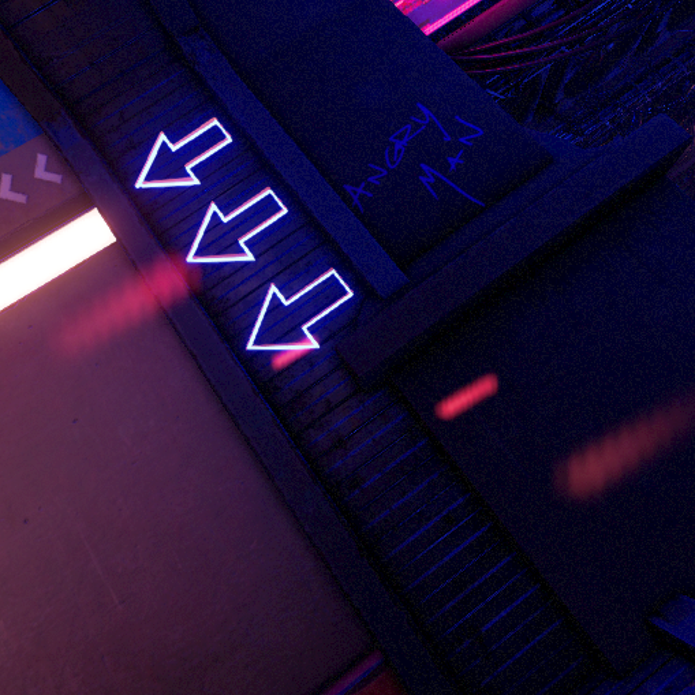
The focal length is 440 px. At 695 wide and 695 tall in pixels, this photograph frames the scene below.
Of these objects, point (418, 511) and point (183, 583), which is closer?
point (418, 511)

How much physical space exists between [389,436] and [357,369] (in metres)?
0.93

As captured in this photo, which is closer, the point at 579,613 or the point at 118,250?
the point at 579,613

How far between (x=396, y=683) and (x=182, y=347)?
15.2 ft

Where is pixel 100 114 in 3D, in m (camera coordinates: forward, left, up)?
(6.40, 3.39, 3.20)

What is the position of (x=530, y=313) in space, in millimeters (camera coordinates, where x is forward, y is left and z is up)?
(4575, -1952, 354)

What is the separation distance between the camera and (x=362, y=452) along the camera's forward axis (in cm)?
472

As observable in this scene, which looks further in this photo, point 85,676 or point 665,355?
point 85,676

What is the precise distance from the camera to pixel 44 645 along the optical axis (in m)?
4.91

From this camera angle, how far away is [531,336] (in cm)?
450

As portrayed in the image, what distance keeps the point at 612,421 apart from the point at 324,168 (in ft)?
15.1

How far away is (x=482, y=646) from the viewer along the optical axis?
4.02 metres

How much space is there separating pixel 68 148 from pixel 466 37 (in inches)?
287

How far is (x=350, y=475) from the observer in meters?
4.66

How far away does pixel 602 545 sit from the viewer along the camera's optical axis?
3.84 metres

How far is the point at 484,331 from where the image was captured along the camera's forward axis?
4582mm

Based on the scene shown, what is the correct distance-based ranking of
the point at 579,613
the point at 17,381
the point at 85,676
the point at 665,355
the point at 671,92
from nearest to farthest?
the point at 579,613, the point at 665,355, the point at 85,676, the point at 17,381, the point at 671,92

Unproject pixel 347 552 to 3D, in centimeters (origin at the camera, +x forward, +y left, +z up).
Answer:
(424, -1, -204)

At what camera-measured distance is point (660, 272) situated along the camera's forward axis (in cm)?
453

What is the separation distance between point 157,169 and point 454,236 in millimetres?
4086

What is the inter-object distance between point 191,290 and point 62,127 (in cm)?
296

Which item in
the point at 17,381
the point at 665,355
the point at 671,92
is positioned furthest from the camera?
the point at 671,92

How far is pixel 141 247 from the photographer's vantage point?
5.57m
